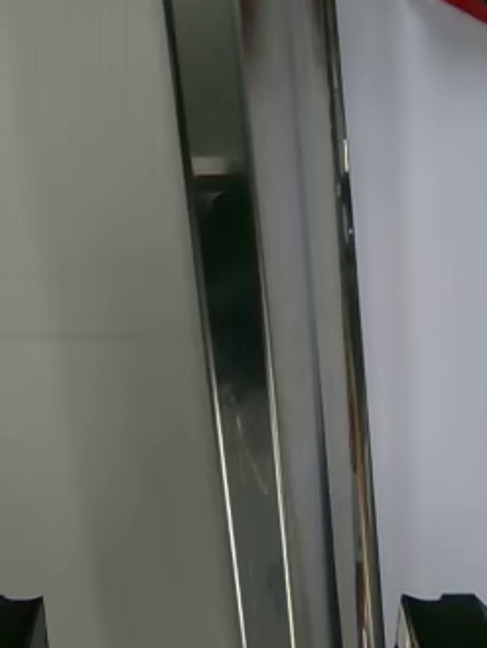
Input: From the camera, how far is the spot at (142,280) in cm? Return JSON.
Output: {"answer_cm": 17.0}
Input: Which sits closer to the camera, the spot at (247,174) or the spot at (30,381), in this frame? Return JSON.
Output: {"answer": "spot at (247,174)"}
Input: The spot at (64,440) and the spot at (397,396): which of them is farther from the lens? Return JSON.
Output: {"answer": "spot at (64,440)"}
